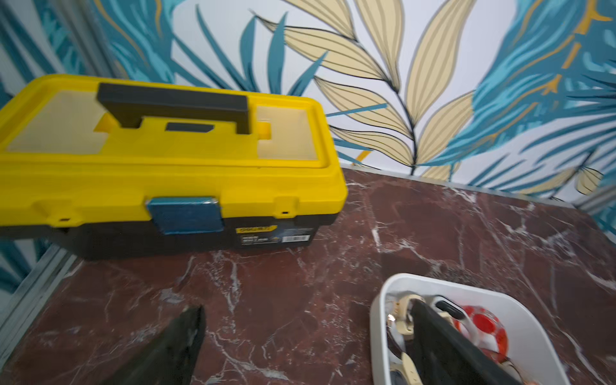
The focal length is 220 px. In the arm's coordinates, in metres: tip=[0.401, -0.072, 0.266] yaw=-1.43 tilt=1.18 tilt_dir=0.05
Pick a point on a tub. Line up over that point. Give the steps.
Tub: pixel (378, 309)
Going straight down, the gripper lands at: (266, 360)
Gap right in the picture ~ 0.134 m
Gap up in the picture ~ 0.049 m
Picture right, in the arm's axes = (cos(yaw), sin(yaw)) = (cos(-1.43), sin(-1.43)) = (0.140, -0.990)
Picture up, in the arm's axes = (-sin(yaw), cos(yaw)) = (0.990, 0.140)
Move = gap right * picture right + gap up * picture up = 0.134 * (0.140, -0.990) + 0.049 * (0.990, 0.140) = (0.067, -0.126) m
New position = tip + move = (0.401, -0.072) + (0.067, -0.126) = (0.468, -0.198) m
Distance to move = sqrt(0.067**2 + (-0.126)**2) = 0.143 m
Lined up to begin with (within 0.02 m)? 0.143 >= 0.02, so no
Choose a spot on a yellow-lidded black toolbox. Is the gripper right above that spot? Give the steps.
Yellow-lidded black toolbox: pixel (149, 150)
Going straight down, the gripper lands at: (266, 360)
Gap right in the picture ~ -0.145 m
Gap up in the picture ~ 0.144 m
Picture right, in the arm's axes = (cos(yaw), sin(yaw)) = (cos(-1.43), sin(-1.43)) = (0.140, -0.990)
Picture up, in the arm's axes = (-sin(yaw), cos(yaw)) = (0.990, 0.140)
Move = gap right * picture right + gap up * picture up = -0.145 * (0.140, -0.990) + 0.144 * (0.990, 0.140) = (0.122, 0.164) m
New position = tip + move = (0.401, -0.072) + (0.122, 0.164) = (0.523, 0.092) m
Distance to move = sqrt(0.122**2 + 0.164**2) = 0.204 m
Lined up (within 0.02 m)? 0.204 >= 0.02, so no
